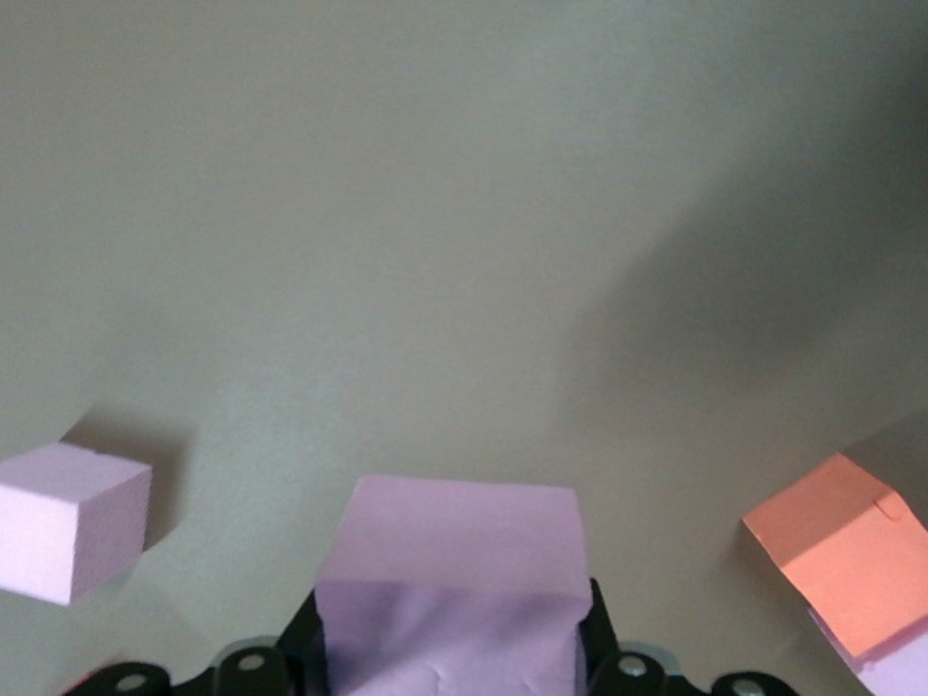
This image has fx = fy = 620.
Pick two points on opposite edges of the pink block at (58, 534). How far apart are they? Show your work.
Real size ≈ 9.1 cm
Edges: (51, 601), (68, 445)
Size in pixels = √((68 − 51)² + (601 − 445)²) = 157 px
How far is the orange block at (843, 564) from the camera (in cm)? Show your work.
Real size ≈ 6.0 cm
Edges: (804, 596), (910, 510)
Size in pixels = √((910 − 804)² + (596 − 510)²) = 136 px
Distance from the camera = focal length × real size ÷ size in pixels = 620 × 6.0 ÷ 136 = 27.4 cm
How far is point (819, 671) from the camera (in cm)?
35.6
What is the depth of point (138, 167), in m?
0.33
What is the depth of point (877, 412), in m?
0.32
